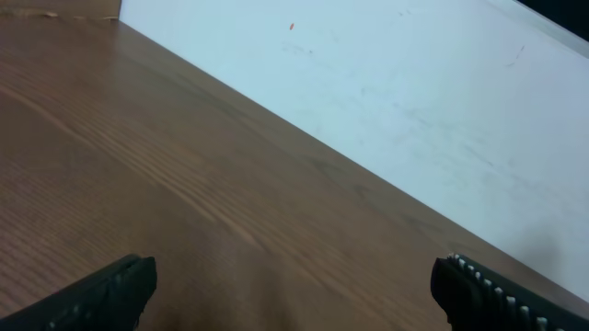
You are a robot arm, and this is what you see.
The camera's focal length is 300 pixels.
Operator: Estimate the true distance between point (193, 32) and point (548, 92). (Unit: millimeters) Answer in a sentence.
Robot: The straight-line distance between point (193, 32) and point (548, 92) is 667 mm.
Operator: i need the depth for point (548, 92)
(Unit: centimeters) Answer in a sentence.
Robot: Point (548, 92) has a depth from the camera of 50 cm.
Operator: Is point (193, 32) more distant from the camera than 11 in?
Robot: Yes.
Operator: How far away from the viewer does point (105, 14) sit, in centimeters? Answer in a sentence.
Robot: Relative to the camera, point (105, 14) sits at a depth of 61 cm.
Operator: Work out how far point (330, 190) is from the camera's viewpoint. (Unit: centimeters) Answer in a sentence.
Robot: The depth of point (330, 190) is 50 cm.
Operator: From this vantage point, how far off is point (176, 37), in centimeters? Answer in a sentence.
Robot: The distance from the camera to point (176, 37) is 63 cm.
